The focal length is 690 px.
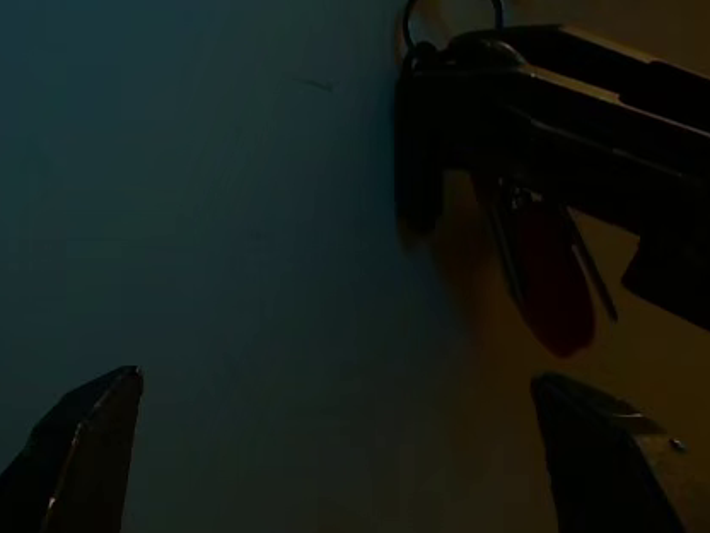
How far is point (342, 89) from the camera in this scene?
195mm

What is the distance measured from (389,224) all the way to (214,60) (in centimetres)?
7.1

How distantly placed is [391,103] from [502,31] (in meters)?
0.04

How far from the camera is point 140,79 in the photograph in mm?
160

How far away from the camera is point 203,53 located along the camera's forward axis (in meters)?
0.17

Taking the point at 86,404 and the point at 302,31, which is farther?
the point at 302,31

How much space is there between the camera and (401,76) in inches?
7.93

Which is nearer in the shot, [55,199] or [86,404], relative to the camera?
[86,404]

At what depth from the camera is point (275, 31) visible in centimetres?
18.1

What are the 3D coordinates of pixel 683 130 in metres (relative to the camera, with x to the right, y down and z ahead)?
(0.073, -0.030, 0.162)

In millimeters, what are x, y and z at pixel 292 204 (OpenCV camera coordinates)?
(-17, -17, 189)

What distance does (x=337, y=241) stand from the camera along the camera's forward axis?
0.20 metres

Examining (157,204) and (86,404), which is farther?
(157,204)

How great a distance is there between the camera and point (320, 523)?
203mm

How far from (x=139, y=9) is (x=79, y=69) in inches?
0.80

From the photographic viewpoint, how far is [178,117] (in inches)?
6.57

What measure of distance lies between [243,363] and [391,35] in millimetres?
103
